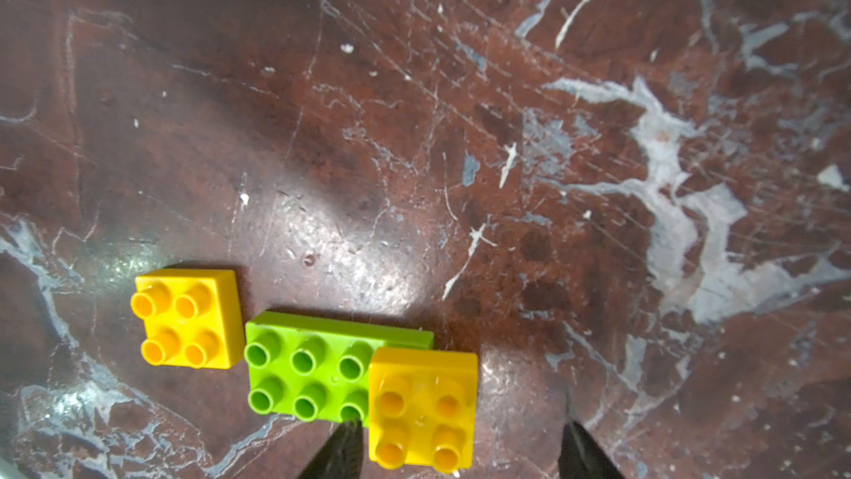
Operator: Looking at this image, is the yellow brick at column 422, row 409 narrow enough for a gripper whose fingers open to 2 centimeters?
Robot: No.
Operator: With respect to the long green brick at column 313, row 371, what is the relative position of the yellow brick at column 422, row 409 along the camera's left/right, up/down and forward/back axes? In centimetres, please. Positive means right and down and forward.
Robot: 3.7, 0.5, -1.4
